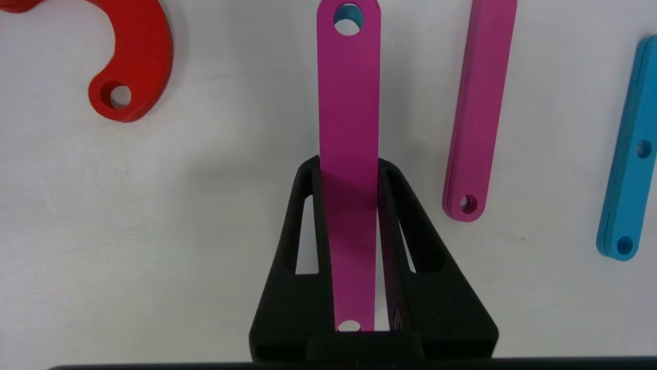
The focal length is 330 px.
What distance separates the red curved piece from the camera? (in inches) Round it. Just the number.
5
